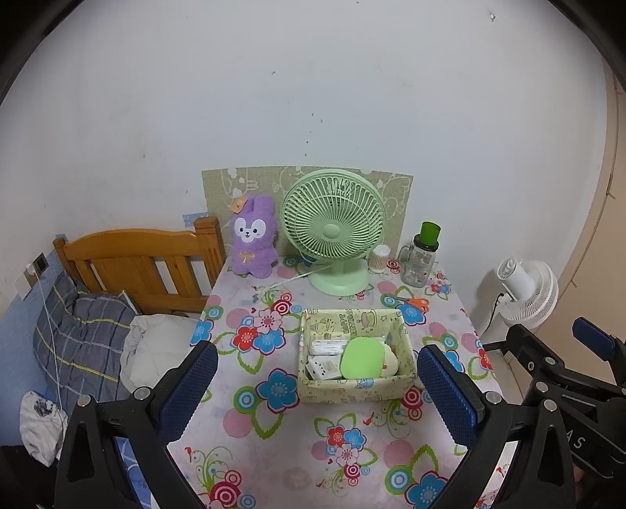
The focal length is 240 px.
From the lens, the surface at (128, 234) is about 643 mm away.
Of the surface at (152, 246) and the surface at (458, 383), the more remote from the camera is the surface at (152, 246).
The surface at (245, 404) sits 388 mm from the camera.
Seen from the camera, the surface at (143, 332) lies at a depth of 591 mm.
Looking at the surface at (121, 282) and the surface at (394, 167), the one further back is the surface at (121, 282).
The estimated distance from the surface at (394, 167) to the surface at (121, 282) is 1105 mm.
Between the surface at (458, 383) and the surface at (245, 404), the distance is 417 mm.
